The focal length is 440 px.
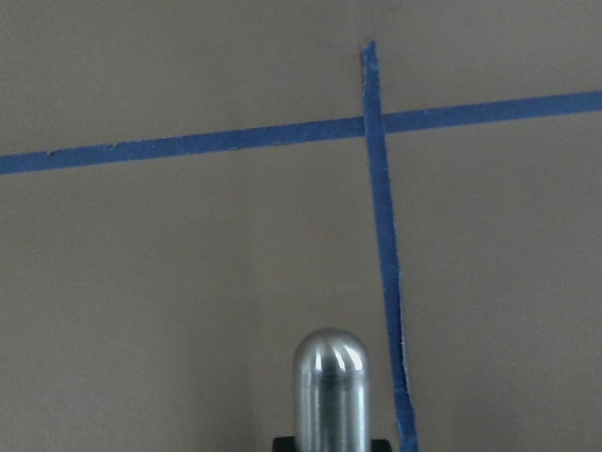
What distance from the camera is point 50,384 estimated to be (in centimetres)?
23.4

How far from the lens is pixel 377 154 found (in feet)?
0.73

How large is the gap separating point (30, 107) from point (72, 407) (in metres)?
0.16

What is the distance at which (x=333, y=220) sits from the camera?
0.23m

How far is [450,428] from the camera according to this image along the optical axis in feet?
0.75

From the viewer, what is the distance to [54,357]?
233 millimetres

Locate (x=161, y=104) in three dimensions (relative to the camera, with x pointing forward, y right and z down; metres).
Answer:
(0.226, -0.072, -0.064)

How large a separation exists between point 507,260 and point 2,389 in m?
0.28

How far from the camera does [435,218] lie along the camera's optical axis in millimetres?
224

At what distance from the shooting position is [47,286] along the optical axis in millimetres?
232

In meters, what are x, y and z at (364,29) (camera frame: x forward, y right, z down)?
(0.221, 0.032, -0.100)

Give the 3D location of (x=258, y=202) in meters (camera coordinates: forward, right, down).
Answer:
(0.226, -0.022, -0.013)

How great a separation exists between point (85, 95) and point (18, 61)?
4.0 cm

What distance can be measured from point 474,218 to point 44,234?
0.735ft

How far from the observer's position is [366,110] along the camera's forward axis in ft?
0.73

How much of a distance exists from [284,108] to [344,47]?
43mm

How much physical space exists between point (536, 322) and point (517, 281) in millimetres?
24

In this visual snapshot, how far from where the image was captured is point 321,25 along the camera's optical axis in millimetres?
222
